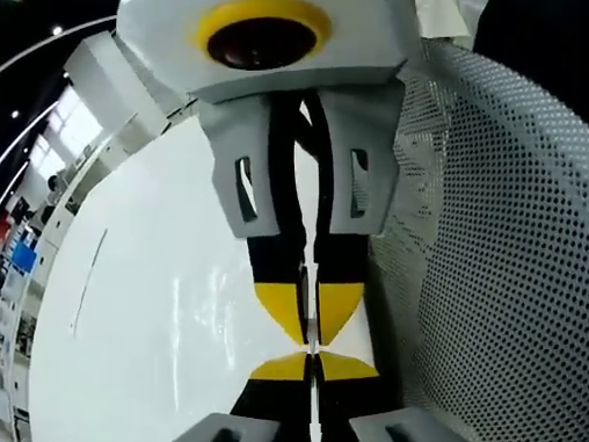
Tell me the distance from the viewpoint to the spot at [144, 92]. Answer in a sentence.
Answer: The photo places the spot at [144, 92] at a depth of 3447 millimetres.
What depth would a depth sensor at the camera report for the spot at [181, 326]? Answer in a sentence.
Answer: The depth of the spot at [181, 326] is 241 millimetres.
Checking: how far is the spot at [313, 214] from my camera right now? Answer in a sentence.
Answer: The spot at [313, 214] sits 267 millimetres from the camera.
